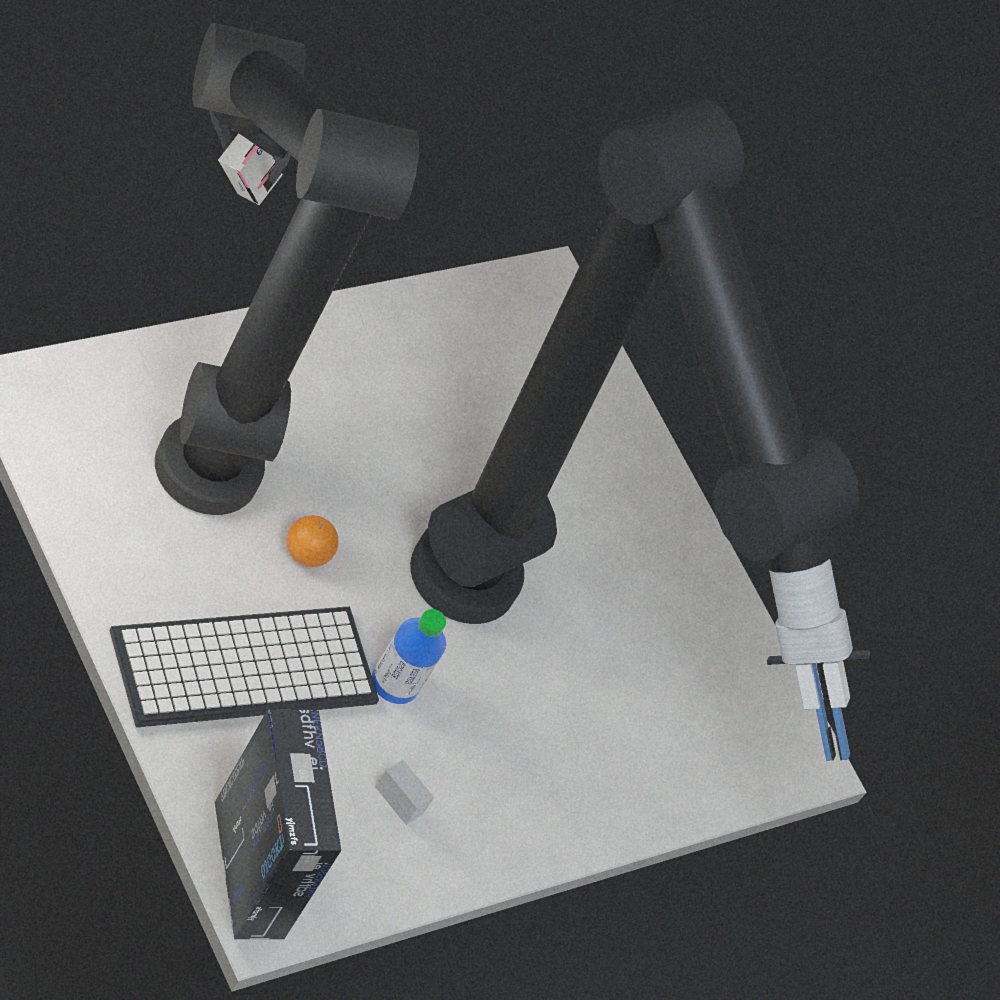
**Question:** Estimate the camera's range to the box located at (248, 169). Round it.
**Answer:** 4.4 metres

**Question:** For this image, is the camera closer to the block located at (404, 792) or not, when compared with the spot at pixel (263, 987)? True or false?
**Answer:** true

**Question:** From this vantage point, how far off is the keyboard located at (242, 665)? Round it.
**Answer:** 4.1 metres

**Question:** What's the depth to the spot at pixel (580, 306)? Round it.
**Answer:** 3.9 metres

